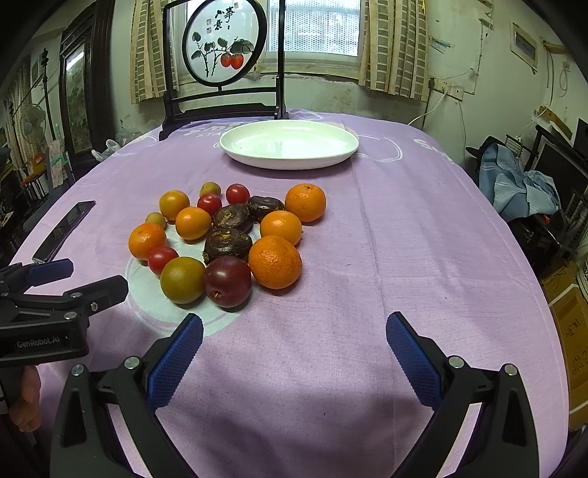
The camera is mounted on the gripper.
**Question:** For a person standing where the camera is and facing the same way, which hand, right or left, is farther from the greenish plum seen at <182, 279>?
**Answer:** right

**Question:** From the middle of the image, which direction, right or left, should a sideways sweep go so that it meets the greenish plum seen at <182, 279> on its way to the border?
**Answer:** left

